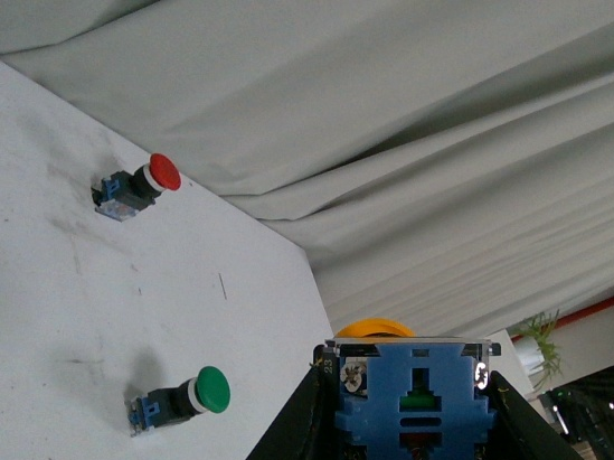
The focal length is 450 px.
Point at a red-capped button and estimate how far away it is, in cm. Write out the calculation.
Pixel: (162, 168)
Opposite edges: (152, 154), (175, 189)
Size in the image = √((175 - 152)² + (189 - 154)²) = 42 px
Real size ≈ 3.8 cm
Depth = focal length · real size / size in the image = 450 · 3.8 / 42 = 40.7 cm
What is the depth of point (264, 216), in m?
0.766
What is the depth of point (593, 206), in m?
1.075
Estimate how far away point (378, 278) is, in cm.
101.9
